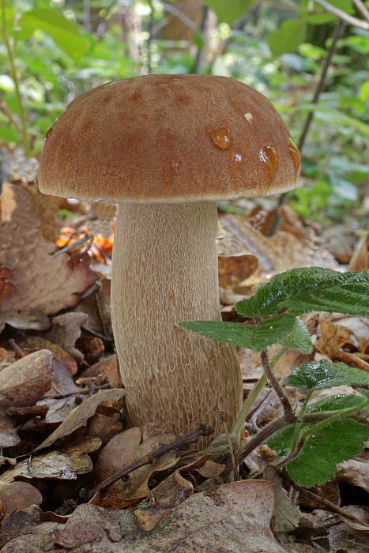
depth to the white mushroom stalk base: 0.264 metres.
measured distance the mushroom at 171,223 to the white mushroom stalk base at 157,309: 0.036 metres.
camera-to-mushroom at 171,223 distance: 0.261 metres.
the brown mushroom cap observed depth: 0.224 metres.
